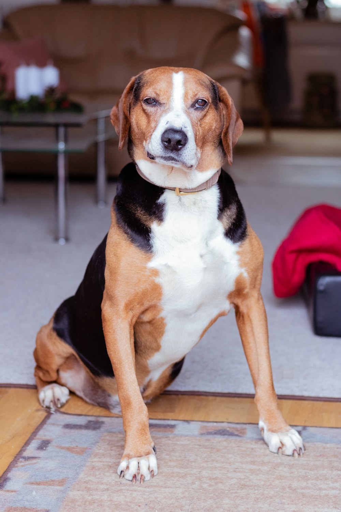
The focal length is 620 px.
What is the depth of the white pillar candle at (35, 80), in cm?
439.5
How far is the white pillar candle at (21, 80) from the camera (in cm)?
439.5
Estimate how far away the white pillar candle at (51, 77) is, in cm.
446.5
